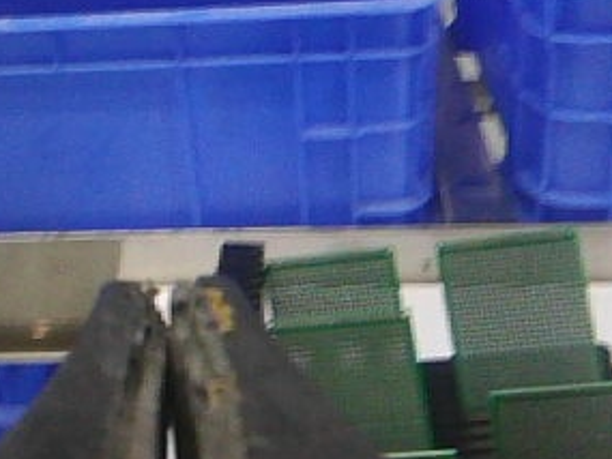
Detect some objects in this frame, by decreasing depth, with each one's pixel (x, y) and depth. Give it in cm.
1. green mesh panel: [355, 284], 48.6 cm
2. green mesh panel: [518, 314], 46.9 cm
3. green mesh panel: [368, 369], 43.3 cm

